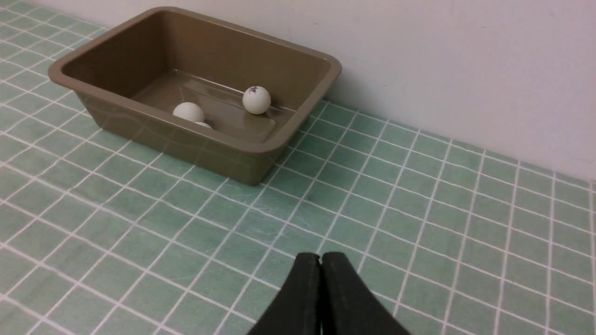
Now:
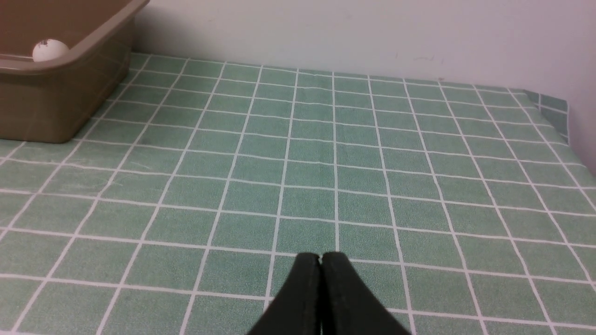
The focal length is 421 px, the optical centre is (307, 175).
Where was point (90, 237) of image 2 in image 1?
[261, 282]
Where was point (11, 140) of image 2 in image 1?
[219, 175]
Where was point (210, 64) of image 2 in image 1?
[374, 122]
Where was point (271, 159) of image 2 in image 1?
[404, 241]
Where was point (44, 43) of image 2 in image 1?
[254, 90]
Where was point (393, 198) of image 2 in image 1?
[503, 315]
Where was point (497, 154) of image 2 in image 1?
out of view
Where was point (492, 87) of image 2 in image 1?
out of view
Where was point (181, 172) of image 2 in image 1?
[331, 237]
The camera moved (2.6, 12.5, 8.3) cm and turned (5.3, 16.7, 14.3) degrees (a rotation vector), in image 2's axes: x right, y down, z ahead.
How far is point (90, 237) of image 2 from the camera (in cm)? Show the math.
Same point in image 1: (261, 282)
Lens distortion: small
With the camera's turn undone = (261, 282) rotated by (-5.3, -16.7, -14.3) degrees = (164, 359)
Disparity in y = 359 − 237 = 122 px
Pixels from centre = 359 − 175 = 184 px
Depth = (focal length × move down − pixels from centre × move ahead) ÷ disparity = (421 × 12.5 − 184 × 8.3) ÷ 122 = (5262.5 − 1527.2) ÷ 122 = 3735.3 ÷ 122 = 30.6 cm
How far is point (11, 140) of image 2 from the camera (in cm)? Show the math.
Same point in image 1: (219, 175)
Lens distortion: small
With the camera's turn undone = (219, 175) rotated by (-5.3, -16.7, -14.3) degrees = (87, 257)
Disparity in y = 257 − 140 = 117 px
Pixels from centre = 257 − 175 = 82 px
Depth = (focal length × move down − pixels from centre × move ahead) ÷ disparity = (421 × 12.5 − 82 × 8.3) ÷ 117 = (5262.5 − 680.6) ÷ 117 = 4581.9 ÷ 117 = 39.2 cm
